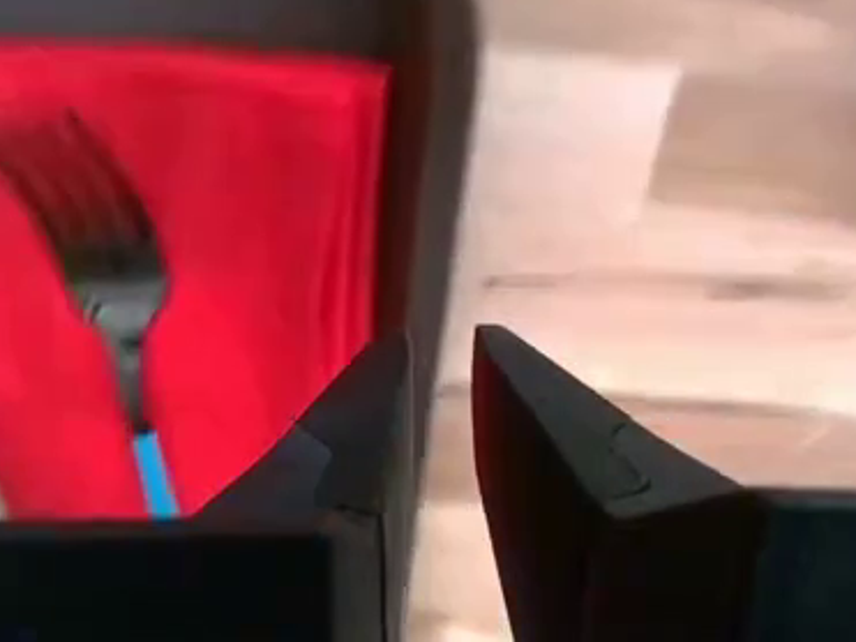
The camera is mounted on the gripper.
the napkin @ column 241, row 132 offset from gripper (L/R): 3.7cm to the left
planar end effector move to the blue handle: 6.7cm to the left, 8.5cm down
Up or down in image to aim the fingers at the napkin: Up
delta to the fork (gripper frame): 8.2cm to the left, 0.9cm up, 7.1cm forward
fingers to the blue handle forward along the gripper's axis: 7.3cm
